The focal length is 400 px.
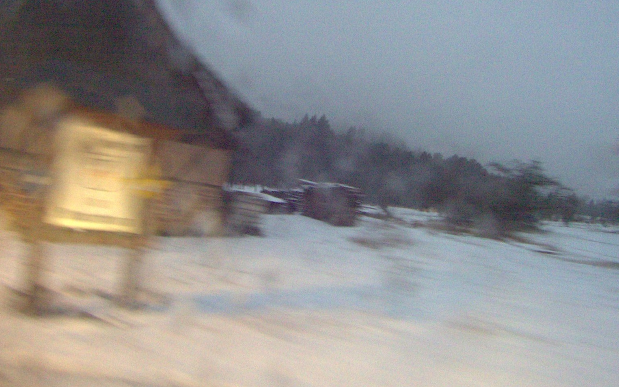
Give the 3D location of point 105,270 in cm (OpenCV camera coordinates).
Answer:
(-353, 129, 676)

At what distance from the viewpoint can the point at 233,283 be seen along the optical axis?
6.36 metres

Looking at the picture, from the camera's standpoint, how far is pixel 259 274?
6.93 m

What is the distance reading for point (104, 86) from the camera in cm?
479

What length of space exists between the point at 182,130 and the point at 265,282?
105 inches

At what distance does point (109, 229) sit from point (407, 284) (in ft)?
14.4

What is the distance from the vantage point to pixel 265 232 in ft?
53.2

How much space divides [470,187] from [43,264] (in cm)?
2511

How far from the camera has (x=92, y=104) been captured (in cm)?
456

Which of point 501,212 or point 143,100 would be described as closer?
point 143,100

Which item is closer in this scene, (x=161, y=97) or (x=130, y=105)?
(x=130, y=105)

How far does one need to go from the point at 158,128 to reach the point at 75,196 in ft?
4.21

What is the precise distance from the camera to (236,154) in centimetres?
1258

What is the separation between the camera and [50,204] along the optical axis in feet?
14.9

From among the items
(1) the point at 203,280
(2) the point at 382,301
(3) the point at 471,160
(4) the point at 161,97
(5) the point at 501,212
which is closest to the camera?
(4) the point at 161,97

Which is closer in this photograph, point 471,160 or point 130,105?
point 130,105

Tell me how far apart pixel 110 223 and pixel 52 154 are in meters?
1.03

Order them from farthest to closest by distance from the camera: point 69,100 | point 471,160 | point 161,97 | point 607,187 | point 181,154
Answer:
point 607,187, point 471,160, point 181,154, point 161,97, point 69,100

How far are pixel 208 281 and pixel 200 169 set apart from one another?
6.32 meters

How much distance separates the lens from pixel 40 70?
4.33 m

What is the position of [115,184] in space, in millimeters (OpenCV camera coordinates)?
(-2476, -99, 5047)

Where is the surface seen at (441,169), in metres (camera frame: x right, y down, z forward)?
(8.56, -1.48, 26.43)

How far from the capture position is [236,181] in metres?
12.7
